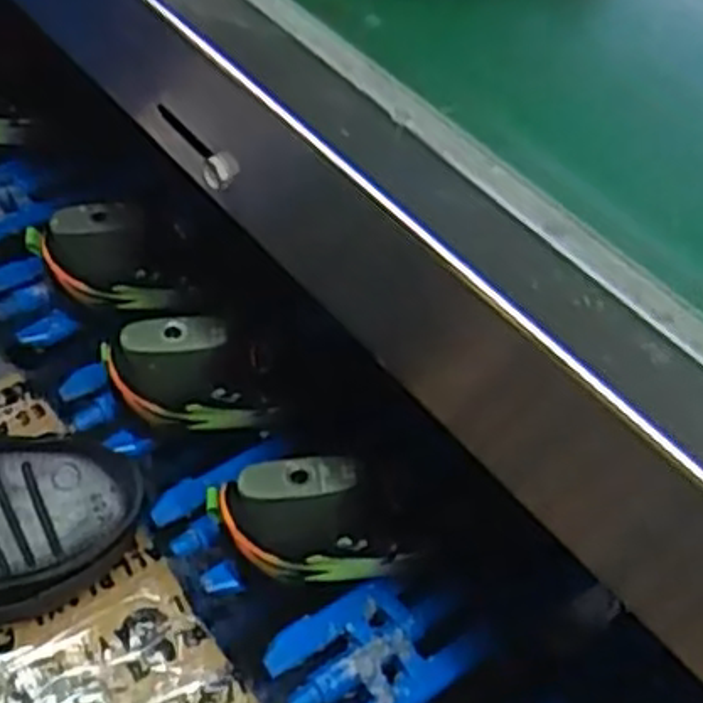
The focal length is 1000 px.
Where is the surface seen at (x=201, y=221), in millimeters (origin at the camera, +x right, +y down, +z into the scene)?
(-119, -101, 779)

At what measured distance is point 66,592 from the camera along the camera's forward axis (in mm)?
645

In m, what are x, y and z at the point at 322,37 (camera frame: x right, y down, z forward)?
(-0.013, -0.137, 0.439)

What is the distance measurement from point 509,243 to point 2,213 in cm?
69.7

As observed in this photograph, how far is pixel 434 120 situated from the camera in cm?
40.9

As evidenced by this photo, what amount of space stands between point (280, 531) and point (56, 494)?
151 mm

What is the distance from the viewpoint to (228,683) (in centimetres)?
62.6

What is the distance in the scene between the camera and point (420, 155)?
1.280ft

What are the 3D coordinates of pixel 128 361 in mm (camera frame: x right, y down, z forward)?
(-158, 7, 699)

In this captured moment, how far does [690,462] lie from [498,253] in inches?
3.79

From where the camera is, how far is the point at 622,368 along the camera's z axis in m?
0.328

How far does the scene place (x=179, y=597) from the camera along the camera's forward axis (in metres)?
0.659

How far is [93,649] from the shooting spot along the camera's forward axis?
2.067 ft

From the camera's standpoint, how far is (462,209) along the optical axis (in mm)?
372

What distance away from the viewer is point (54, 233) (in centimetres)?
76.6

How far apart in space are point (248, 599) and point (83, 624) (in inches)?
10.67

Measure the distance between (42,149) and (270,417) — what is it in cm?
38.1
